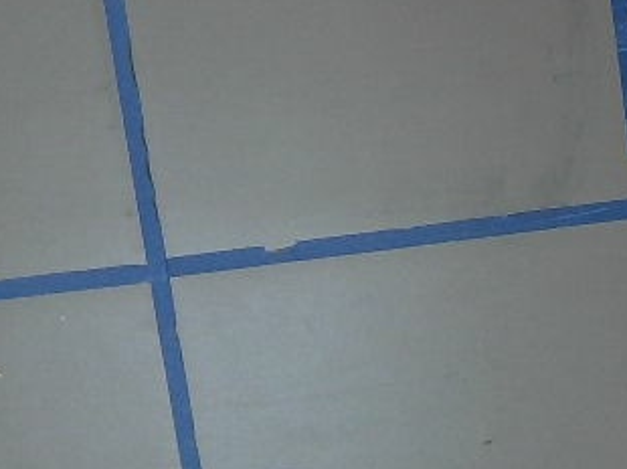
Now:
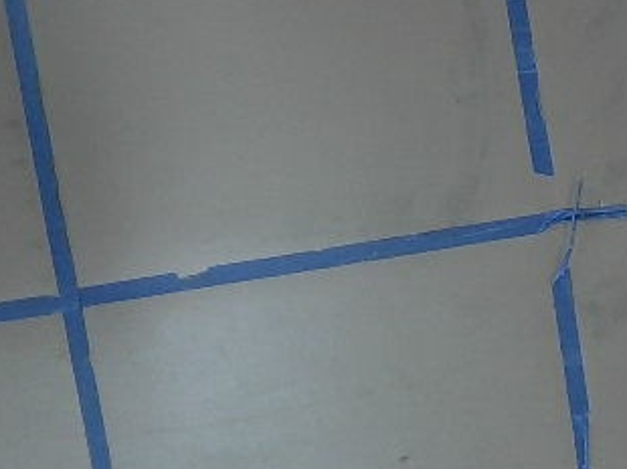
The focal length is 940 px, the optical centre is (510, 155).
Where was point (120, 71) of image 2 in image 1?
[212, 40]
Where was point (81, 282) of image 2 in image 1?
[170, 252]
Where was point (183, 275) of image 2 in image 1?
[270, 249]
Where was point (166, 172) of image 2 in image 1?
[256, 144]
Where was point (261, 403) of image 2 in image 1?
[346, 380]
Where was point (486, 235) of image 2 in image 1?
[579, 218]
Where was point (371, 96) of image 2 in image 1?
[465, 71]
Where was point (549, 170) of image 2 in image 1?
out of view
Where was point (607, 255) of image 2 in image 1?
out of view
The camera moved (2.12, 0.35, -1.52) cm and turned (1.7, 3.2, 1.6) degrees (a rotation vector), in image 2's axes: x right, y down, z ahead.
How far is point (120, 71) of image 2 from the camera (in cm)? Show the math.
Same point in image 1: (212, 40)
Lens distortion: small
With the camera's turn undone = (212, 40) rotated by (-1.7, -3.2, -1.6) degrees = (151, 75)
Parallax in x = 151 - 120 = 31 px
Pixels from centre = 151 - 510 = -359 px
Depth = (focal length × move right - pixels from centre × move ahead) / parallax = (940 × 2.12 - (-359) × (-1.52)) / 31 = (1992.8 - 545.68) / 31 = 1447.12 / 31 = 46.7 cm
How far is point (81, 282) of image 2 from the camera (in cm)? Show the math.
Same point in image 1: (170, 252)
Lens distortion: small
With the camera's turn undone = (170, 252) rotated by (-1.7, -3.2, -1.6) degrees = (111, 293)
Parallax in x = 111 - 81 = 30 px
Pixels from centre = 111 - 510 = -399 px
Depth = (focal length × move right - pixels from centre × move ahead) / parallax = (940 × 2.12 - (-399) × (-1.52)) / 30 = (1992.8 - 606.48) / 30 = 1386.32 / 30 = 46.2 cm
